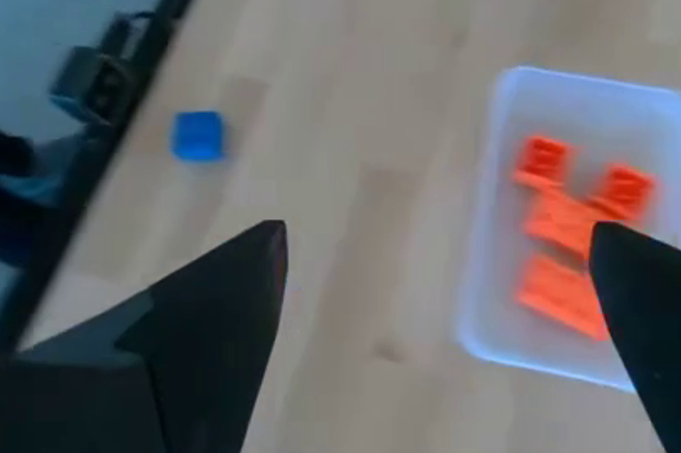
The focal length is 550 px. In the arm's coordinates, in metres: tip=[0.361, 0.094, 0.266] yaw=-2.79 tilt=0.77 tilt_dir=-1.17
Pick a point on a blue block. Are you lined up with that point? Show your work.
Blue block: at (198, 124)
Where the gripper would land, going straight down: (416, 353)
Error right in the picture: about -0.157 m
Error up in the picture: about 0.156 m
Picture right, in the arm's axes = (cos(yaw), sin(yaw)) = (cos(-2.79), sin(-2.79)) = (-0.939, -0.344)
Picture up, in the arm's axes = (-sin(yaw), cos(yaw)) = (0.344, -0.939)
Move = error right * picture right + error up * picture up = -0.157 * (-0.939, -0.344) + 0.156 * (0.344, -0.939) = (0.201, -0.092) m
New position = tip + move = (0.361, 0.094) + (0.201, -0.092) = (0.562, 0.002) m
Distance to move = sqrt(0.201^2 + (-0.092)^2) = 0.221 m
Lined up (within 0.02 m)? 0.221 >= 0.02, so no
